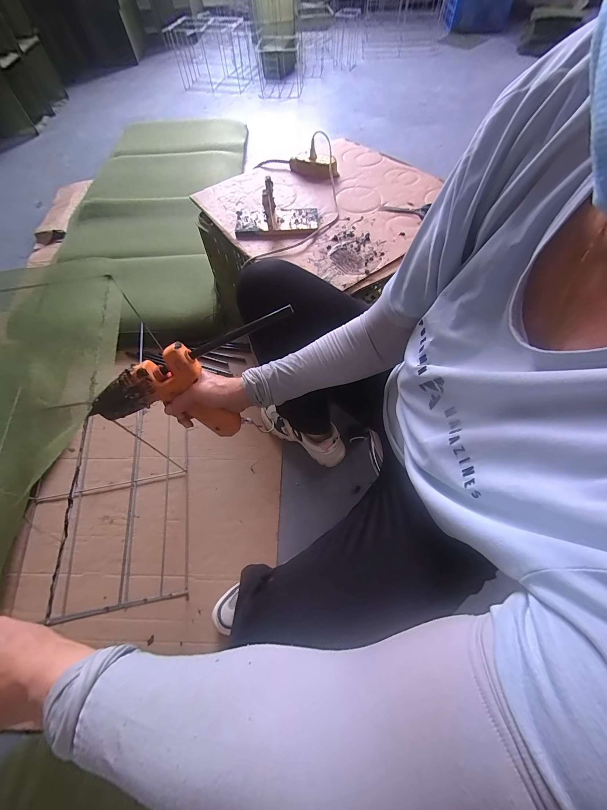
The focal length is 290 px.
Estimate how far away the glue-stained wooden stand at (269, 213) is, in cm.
69.2
